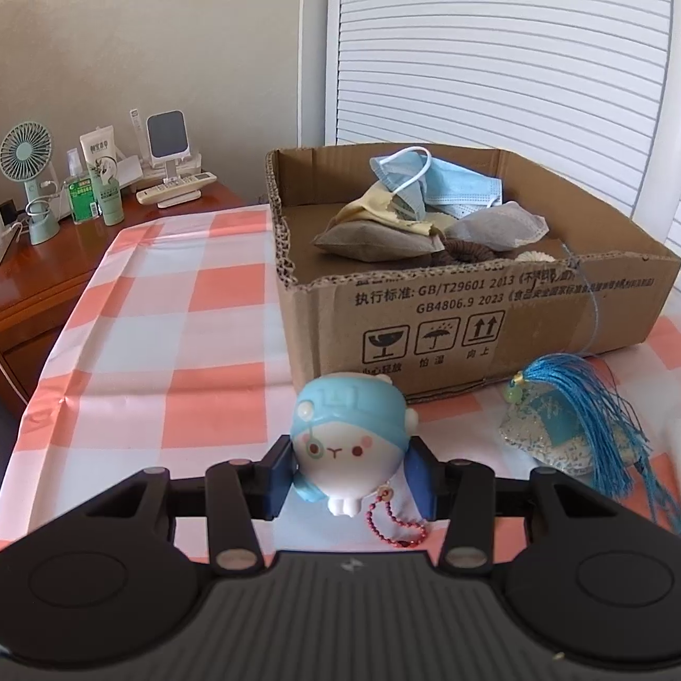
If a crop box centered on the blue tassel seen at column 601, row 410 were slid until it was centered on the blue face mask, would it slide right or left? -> Left.
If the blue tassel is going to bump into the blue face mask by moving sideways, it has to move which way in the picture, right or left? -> Left.
